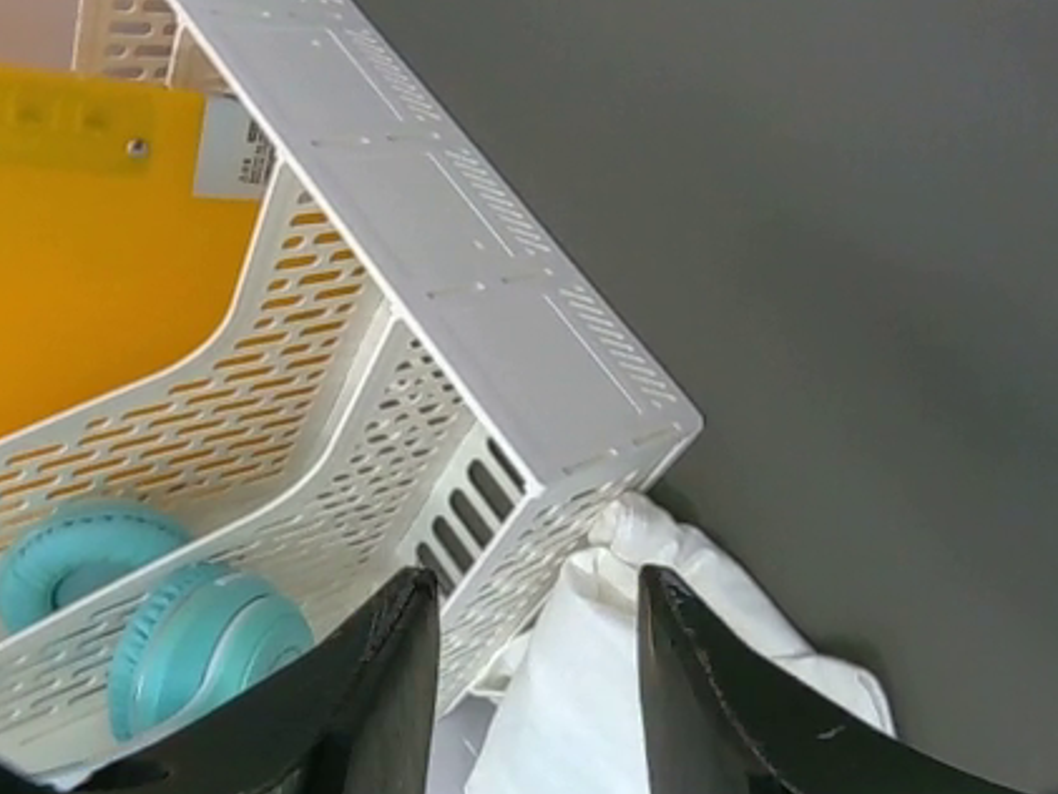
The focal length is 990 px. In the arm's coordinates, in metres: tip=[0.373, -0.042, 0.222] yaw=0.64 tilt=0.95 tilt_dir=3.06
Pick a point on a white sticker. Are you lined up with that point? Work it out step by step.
White sticker: at (232, 152)
Spot straight below the gripper: (1045, 385)
Error right in the image ≈ -0.277 m
Error up in the image ≈ 0.067 m
Image right, in the arm's axes = (cos(yaw), sin(yaw)) = (cos(0.64), sin(0.64)) = (0.802, 0.597)
Image up, in the arm's axes = (-sin(yaw), cos(yaw)) = (-0.597, 0.802)
Move = error right · image right + error up · image up = -0.277 · (0.802, 0.597) + 0.067 · (-0.597, 0.802) = (-0.262, -0.112) m
New position = tip + move = (0.373, -0.042) + (-0.262, -0.112) = (0.111, -0.154) m
Distance to move = √((-0.262)² + (-0.112)²) = 0.285 m
Lined up (within 0.02 m)? 0.285 ≥ 0.02, so no
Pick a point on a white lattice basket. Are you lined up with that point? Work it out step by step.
White lattice basket: at (418, 388)
Spot straight below the gripper: (1045, 385)
Error right in the image ≈ -0.212 m
Error up in the image ≈ -0.025 m
Image right, in the arm's axes = (cos(yaw), sin(yaw)) = (cos(0.64), sin(0.64)) = (0.802, 0.597)
Image up, in the arm's axes = (-sin(yaw), cos(yaw)) = (-0.597, 0.802)
Move = error right · image right + error up · image up = -0.212 · (0.802, 0.597) + (-0.025) · (-0.597, 0.802) = (-0.155, -0.147) m
New position = tip + move = (0.373, -0.042) + (-0.155, -0.147) = (0.218, -0.189) m
Distance to move = √((-0.155)² + (-0.147)²) = 0.214 m
Lined up (within 0.02 m)? 0.214 ≥ 0.02, so no
